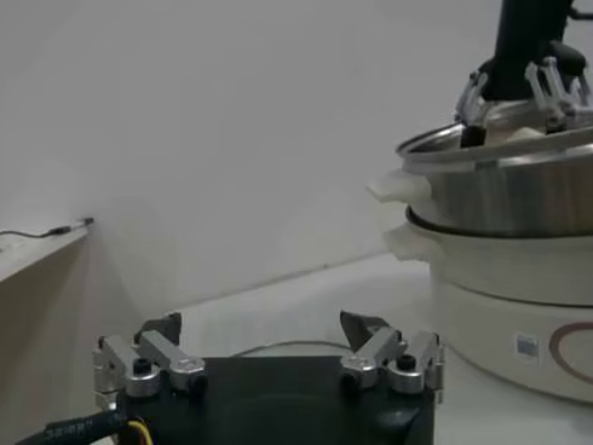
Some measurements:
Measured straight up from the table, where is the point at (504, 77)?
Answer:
262 mm
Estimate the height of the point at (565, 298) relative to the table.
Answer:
101 mm
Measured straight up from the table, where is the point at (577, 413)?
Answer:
0 mm
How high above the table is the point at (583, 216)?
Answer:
163 mm
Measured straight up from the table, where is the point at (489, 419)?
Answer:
0 mm
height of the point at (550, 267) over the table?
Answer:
125 mm
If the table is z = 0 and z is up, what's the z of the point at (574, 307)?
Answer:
94 mm
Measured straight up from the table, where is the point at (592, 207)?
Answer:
169 mm
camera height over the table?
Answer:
270 mm
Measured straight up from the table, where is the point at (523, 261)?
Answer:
129 mm
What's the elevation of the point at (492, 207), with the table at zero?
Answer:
173 mm
